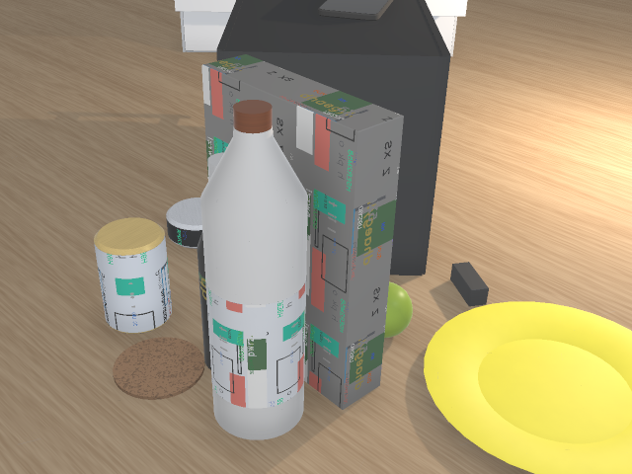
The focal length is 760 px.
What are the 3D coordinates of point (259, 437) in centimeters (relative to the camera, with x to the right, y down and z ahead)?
(-5.3, 18.7, 70.1)

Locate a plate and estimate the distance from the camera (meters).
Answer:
(537, 386), 0.769 meters

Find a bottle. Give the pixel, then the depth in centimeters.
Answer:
[256,279], 61.0 centimeters

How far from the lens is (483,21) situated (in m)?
1.98

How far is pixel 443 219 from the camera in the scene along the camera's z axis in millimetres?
1068

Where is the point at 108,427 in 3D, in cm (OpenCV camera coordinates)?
(-19.6, 17.9, 71.3)

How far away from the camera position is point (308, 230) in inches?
26.75

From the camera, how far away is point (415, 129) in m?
0.84

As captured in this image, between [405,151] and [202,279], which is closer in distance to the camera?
[202,279]

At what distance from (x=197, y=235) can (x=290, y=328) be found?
1.167 feet

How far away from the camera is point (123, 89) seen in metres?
1.49

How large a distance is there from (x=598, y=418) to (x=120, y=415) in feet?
1.51

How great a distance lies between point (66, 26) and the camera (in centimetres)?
185.2

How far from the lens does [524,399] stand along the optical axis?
75.2 cm

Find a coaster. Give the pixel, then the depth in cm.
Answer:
(158, 368), 77.9 cm

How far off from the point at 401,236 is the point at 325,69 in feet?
0.75

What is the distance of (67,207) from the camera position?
1.07 meters

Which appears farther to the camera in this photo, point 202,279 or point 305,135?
point 202,279

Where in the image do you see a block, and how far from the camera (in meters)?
[469, 283], 0.889 meters

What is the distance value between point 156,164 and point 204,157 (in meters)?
0.08
